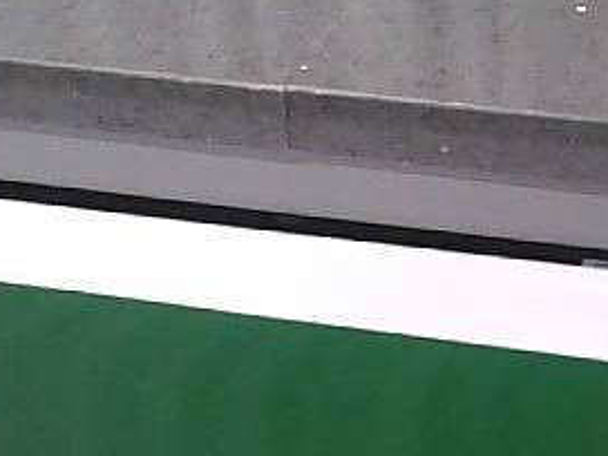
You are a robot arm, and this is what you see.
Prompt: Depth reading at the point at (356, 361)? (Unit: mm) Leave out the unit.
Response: 448

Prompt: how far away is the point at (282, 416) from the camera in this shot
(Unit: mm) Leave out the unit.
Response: 422

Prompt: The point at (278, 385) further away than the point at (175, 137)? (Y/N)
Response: N

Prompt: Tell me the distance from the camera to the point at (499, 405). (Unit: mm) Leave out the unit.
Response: 419

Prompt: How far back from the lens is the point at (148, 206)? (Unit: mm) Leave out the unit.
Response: 686

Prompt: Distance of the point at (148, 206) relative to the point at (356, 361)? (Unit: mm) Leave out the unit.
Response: 273

